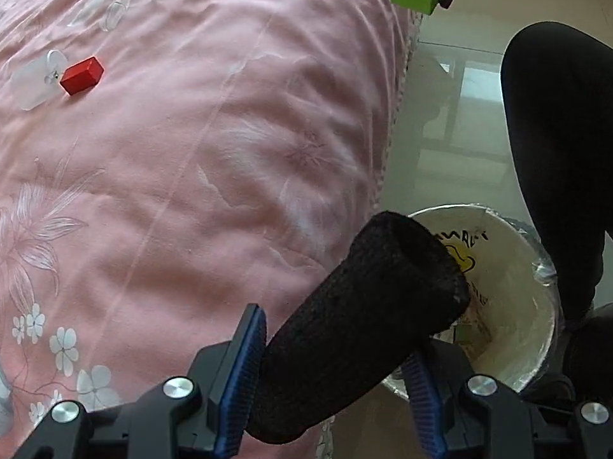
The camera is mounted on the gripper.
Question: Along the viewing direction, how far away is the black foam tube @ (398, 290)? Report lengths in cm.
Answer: 8.3

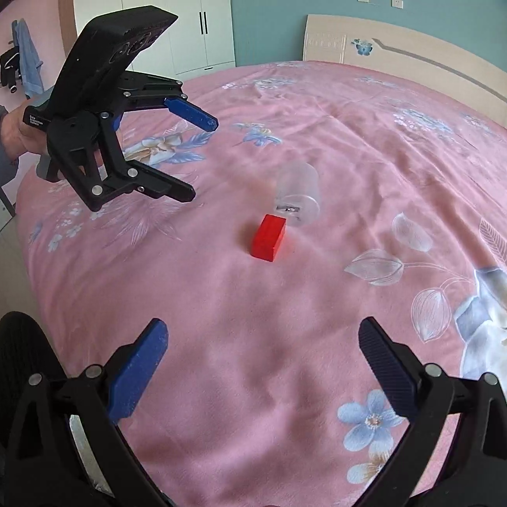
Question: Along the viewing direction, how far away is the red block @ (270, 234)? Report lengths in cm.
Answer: 21.0

